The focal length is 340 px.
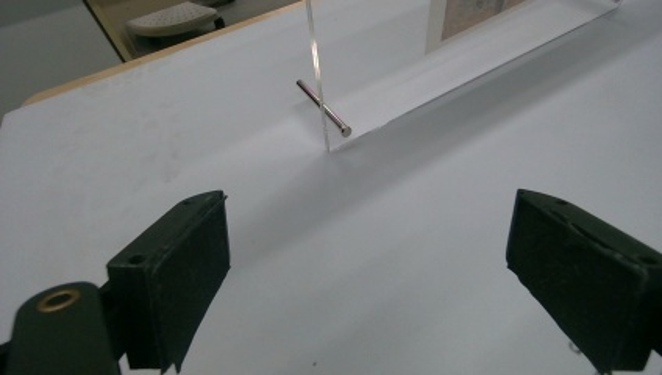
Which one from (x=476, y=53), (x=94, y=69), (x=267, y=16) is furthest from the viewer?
(x=94, y=69)

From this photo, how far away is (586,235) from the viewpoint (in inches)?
2.79

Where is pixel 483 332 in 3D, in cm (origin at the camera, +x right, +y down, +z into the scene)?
(7.1, 6.8, 15.8)

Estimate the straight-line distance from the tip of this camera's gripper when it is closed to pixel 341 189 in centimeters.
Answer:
10.7

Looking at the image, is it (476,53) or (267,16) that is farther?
(267,16)

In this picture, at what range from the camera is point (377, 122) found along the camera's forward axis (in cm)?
25.7

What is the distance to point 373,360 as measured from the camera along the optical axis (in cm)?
15.6

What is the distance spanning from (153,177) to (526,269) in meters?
0.241

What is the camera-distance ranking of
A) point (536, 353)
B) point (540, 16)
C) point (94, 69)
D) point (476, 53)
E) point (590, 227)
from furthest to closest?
1. point (94, 69)
2. point (540, 16)
3. point (476, 53)
4. point (536, 353)
5. point (590, 227)

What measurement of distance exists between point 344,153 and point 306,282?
0.318 ft

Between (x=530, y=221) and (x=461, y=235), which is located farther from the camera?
(x=461, y=235)

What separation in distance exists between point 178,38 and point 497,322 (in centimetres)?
188.1

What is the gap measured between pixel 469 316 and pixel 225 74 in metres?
0.287

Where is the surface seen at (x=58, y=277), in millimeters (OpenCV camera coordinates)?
(-163, 53, 200)

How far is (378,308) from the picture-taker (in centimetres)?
17.0

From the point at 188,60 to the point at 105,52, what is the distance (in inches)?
42.13

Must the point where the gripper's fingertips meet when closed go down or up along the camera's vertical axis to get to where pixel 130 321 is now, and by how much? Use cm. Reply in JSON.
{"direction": "down", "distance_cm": 1.8}

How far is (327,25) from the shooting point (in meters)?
0.362

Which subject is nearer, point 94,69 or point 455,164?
point 455,164

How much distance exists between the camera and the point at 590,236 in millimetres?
70

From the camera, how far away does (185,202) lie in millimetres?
89

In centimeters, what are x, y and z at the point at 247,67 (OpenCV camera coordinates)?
(-8.1, -11.5, 32.6)

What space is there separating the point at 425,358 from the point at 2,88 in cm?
146.4

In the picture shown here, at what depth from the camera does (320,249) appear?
195 millimetres

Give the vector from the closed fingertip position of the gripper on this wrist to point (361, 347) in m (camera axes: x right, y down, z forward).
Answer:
(0.005, 0.068, 0.046)

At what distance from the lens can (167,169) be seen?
0.817 ft

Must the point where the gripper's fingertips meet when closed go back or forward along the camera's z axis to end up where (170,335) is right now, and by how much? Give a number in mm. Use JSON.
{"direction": "back", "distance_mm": 46}
